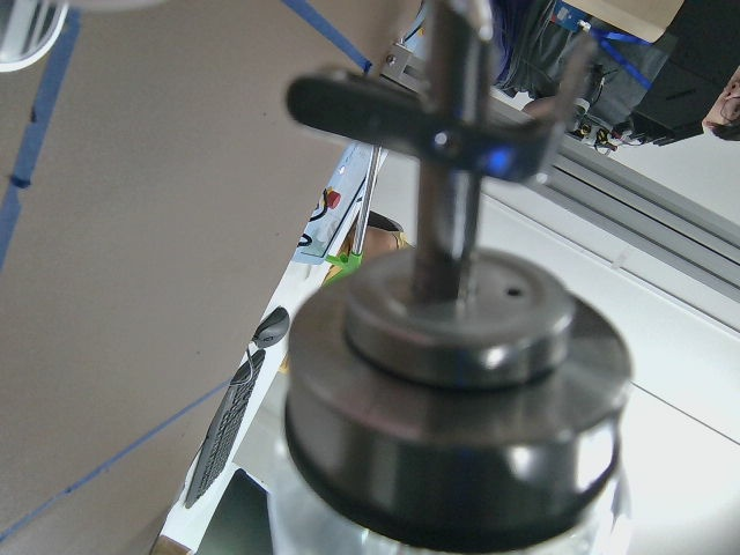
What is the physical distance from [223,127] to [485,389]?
0.27 metres

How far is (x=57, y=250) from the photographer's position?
26.3 centimetres

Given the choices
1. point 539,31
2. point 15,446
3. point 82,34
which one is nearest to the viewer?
point 82,34

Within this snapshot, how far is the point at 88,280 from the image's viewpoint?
299mm

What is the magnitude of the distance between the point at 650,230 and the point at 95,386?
50.2cm

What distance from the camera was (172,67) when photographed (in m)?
0.27

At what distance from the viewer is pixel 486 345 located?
0.431 ft

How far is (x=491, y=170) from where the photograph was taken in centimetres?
13.1

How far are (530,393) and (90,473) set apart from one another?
42.7 cm

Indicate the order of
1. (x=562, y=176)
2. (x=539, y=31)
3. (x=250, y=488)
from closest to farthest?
1. (x=562, y=176)
2. (x=250, y=488)
3. (x=539, y=31)

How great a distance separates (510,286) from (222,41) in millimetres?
226

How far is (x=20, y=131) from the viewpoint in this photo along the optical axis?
0.21 metres

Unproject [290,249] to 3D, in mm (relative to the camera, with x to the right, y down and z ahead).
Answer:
(-91, -30, 607)

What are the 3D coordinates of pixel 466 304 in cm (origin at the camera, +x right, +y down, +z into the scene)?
(2.6, 0.8, 14.8)

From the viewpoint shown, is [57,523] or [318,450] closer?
[318,450]

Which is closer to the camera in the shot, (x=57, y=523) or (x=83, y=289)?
(x=83, y=289)

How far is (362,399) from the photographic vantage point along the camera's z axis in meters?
0.13

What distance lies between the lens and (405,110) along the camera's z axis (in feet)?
0.41

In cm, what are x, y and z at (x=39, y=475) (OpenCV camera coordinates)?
(-22.7, 13.7, 36.4)

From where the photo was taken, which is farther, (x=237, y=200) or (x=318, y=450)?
(x=237, y=200)

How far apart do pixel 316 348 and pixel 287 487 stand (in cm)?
4.6

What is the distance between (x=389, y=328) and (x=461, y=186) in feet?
0.13

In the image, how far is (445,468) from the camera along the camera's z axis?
123mm
